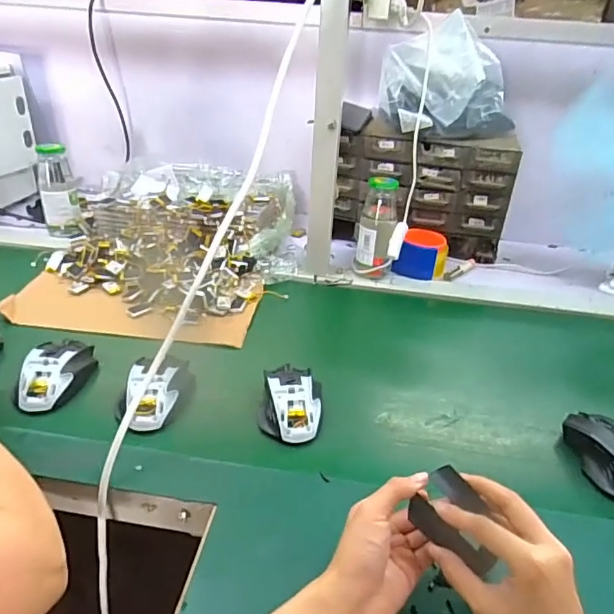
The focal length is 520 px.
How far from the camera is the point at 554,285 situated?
0.944 metres

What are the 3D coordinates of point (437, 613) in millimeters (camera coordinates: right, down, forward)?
(104, 245, 421)

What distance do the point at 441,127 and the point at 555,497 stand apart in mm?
576

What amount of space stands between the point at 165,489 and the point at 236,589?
120 millimetres

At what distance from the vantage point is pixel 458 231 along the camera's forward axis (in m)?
0.942

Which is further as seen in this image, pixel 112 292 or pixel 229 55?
pixel 229 55

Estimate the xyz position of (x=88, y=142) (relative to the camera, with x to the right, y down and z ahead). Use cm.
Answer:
(-48.7, -36.8, 115.6)

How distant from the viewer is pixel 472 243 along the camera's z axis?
1.000 meters

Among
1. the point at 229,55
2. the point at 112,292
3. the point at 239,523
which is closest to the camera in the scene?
the point at 239,523

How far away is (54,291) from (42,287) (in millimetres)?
26

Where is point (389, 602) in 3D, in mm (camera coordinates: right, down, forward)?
(60, 214, 382)

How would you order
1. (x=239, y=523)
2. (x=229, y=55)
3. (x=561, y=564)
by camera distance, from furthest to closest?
1. (x=229, y=55)
2. (x=239, y=523)
3. (x=561, y=564)

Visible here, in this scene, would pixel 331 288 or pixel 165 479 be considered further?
pixel 331 288

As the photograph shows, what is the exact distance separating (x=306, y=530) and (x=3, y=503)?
0.251 m

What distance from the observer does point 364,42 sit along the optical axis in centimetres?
96.1

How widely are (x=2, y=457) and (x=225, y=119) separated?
2.601ft

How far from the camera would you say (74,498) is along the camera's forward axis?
521mm

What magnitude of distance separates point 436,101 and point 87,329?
0.643 metres

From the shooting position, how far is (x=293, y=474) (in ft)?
1.749

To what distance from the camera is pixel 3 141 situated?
99.4 centimetres

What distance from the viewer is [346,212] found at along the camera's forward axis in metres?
0.969

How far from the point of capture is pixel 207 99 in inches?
41.35

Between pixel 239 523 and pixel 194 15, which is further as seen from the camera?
pixel 194 15
